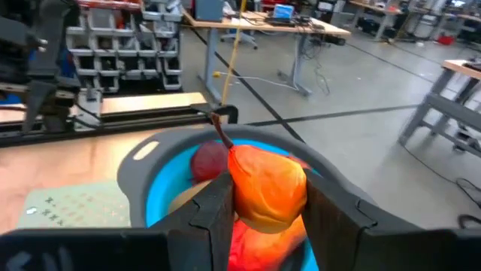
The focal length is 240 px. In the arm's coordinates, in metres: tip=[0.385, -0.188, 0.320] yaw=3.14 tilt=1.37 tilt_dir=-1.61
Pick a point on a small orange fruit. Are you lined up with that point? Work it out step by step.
Small orange fruit: pixel (266, 188)
Spot straight below the gripper: (264, 176)
Gap right in the picture ≈ -0.003 m
Gap up in the picture ≈ -0.018 m
Picture right, in the arm's axes = (cos(yaw), sin(yaw)) = (cos(3.14), sin(3.14)) = (-1.000, 0.002)
Picture up, in the arm's axes = (-sin(yaw), cos(yaw)) = (-0.002, -1.000)
Move = gap right * picture right + gap up * picture up = -0.003 * (-1.000, 0.002) + (-0.018) * (-0.002, -1.000) = (0.003, 0.018) m
New position = tip + move = (0.385, -0.188) + (0.003, 0.018) = (0.388, -0.170) m
Length of the move = sqrt(0.003^2 + 0.018^2) = 0.018 m
Lined up (within 0.02 m)? 0.018 < 0.02, so yes
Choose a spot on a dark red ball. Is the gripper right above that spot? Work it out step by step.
Dark red ball: pixel (208, 160)
Spot straight below the gripper: (264, 176)
Gap right in the picture ≈ -0.032 m
Gap up in the picture ≈ 0.107 m
Picture right, in the arm's axes = (cos(yaw), sin(yaw)) = (cos(3.14), sin(3.14)) = (-1.000, 0.002)
Picture up, in the arm's axes = (-sin(yaw), cos(yaw)) = (-0.002, -1.000)
Move = gap right * picture right + gap up * picture up = -0.032 * (-1.000, 0.002) + 0.107 * (-0.002, -1.000) = (0.032, -0.107) m
New position = tip + move = (0.385, -0.188) + (0.032, -0.107) = (0.417, -0.295) m
Length of the move = sqrt(0.032^2 + (-0.107)^2) = 0.112 m
Lined up (within 0.02 m)? 0.112 >= 0.02, so no
